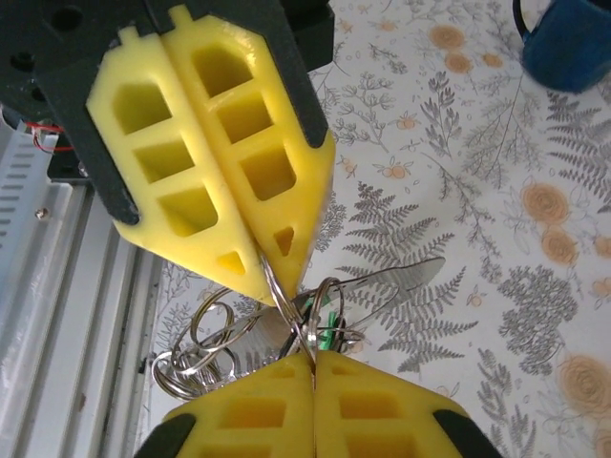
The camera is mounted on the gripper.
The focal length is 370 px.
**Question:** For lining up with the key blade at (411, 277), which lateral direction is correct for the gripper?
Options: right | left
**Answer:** right

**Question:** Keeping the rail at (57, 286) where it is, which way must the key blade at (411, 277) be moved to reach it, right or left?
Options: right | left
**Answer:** left

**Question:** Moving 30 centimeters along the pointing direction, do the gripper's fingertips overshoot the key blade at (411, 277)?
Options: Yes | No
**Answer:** Yes

